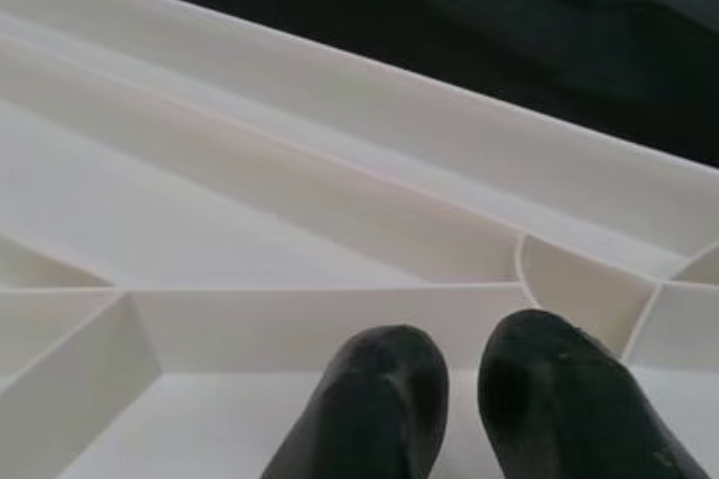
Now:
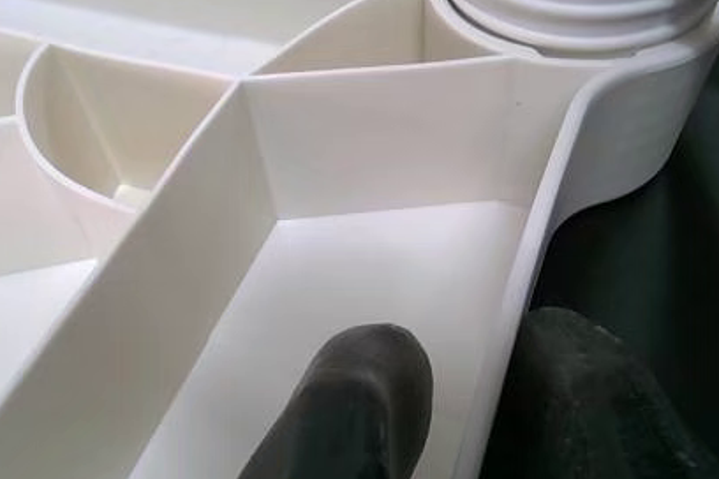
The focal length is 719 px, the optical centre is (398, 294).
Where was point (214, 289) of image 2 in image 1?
hidden
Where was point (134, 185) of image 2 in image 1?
hidden
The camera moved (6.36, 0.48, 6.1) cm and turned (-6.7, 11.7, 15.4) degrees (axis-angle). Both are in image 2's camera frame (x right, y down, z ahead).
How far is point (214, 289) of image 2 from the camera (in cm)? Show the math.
In image 1: hidden, so can't triangulate
Depth by eye ≈ 14.1 cm
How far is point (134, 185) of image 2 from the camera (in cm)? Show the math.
In image 1: hidden, so can't triangulate
Depth by eye ≈ 16.0 cm
